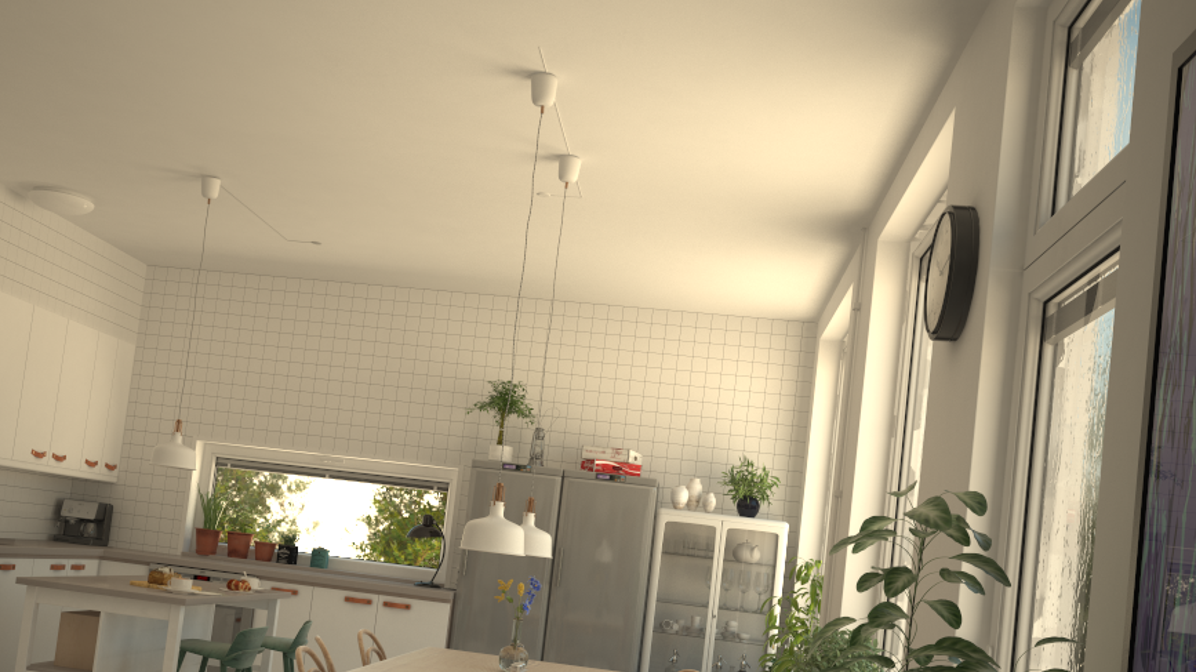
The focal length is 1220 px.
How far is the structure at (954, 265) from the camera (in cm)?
336.2
